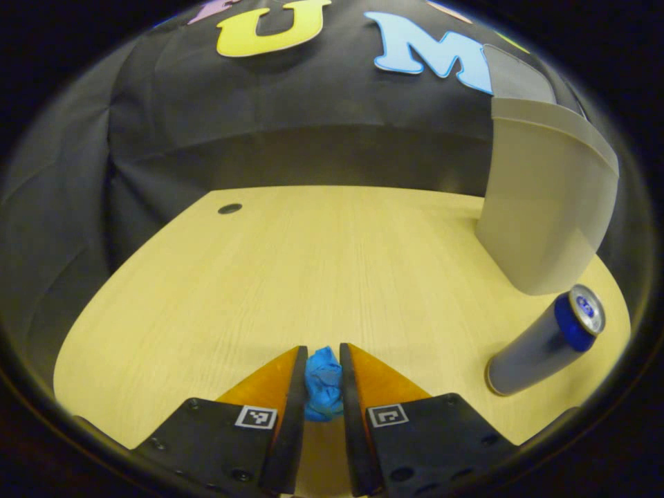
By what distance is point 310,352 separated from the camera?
0.573 feet

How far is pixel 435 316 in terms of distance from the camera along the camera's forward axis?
206 mm

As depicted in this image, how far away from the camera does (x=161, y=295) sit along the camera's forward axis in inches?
8.63

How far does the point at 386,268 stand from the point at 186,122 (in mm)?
688

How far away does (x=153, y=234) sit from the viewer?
0.688m

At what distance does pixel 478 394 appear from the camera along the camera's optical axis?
120 millimetres

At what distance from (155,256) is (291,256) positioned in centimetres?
24.4

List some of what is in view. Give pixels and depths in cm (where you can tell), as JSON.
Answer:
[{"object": "blue crumpled paper", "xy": [323, 391], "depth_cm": 9.8}, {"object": "table", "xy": [307, 277], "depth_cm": 26.1}, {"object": "bin", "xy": [542, 207]}, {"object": "can", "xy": [546, 342]}]

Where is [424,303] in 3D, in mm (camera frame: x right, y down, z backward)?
(102, 67, -222)

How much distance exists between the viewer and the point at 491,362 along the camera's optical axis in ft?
0.471

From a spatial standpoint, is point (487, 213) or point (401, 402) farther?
point (487, 213)

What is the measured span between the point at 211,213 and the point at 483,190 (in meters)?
0.719

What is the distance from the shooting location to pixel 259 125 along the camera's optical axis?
18.34 inches

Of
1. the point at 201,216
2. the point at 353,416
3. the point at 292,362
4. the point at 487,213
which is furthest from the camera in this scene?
the point at 201,216

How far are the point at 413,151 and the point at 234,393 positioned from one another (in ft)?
1.976

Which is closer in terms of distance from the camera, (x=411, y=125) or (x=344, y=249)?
(x=344, y=249)

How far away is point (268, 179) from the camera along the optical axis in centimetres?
55.9

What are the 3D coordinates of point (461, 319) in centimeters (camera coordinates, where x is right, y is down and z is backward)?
(14.1, 8.5, -19.8)
